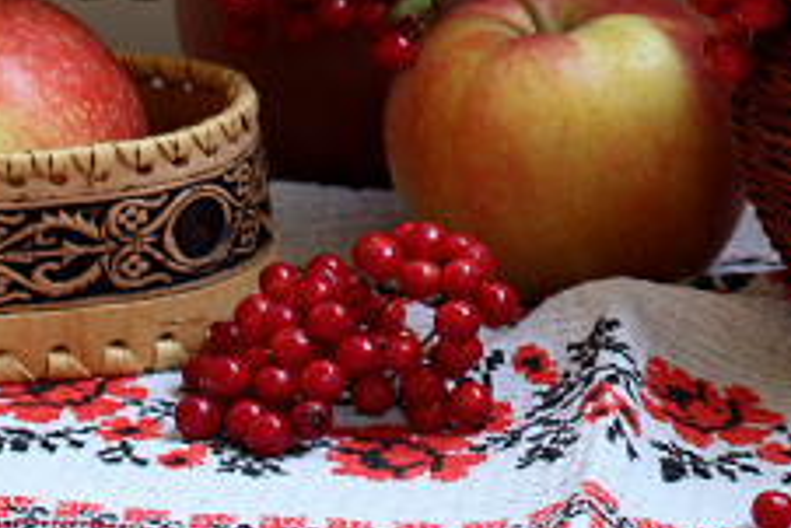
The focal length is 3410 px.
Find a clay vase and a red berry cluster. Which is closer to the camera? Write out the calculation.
Clay vase: pixel (341, 68), depth ≈ 90.1 cm
Red berry cluster: pixel (351, 344), depth ≈ 75.0 cm
Depths: 75.0 < 90.1
Closer to the camera: red berry cluster
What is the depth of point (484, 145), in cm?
81.4
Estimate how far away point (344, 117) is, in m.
0.905
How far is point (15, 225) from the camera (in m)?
0.758
